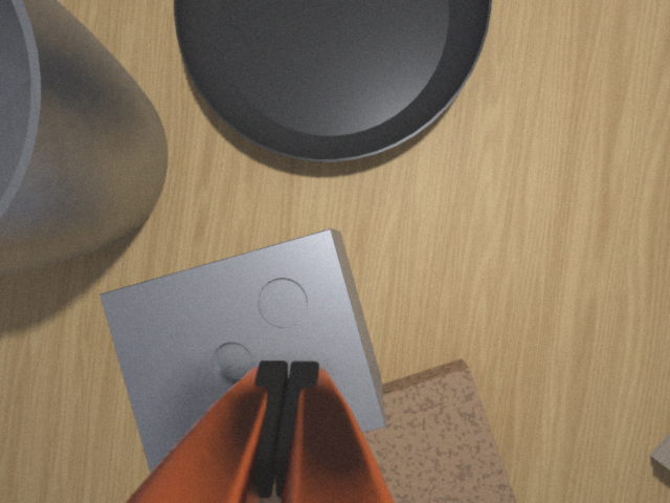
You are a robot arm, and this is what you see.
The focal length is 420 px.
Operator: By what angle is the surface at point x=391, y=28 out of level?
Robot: approximately 0 deg
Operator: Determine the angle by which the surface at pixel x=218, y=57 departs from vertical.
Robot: approximately 57 deg
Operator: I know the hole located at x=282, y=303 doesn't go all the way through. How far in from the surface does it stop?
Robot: approximately 0.3 centimeters
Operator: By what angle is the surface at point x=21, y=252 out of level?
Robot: approximately 88 deg
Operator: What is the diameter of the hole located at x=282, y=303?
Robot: approximately 2.3 centimeters
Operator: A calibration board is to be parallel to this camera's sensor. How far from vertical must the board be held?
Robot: approximately 85 deg
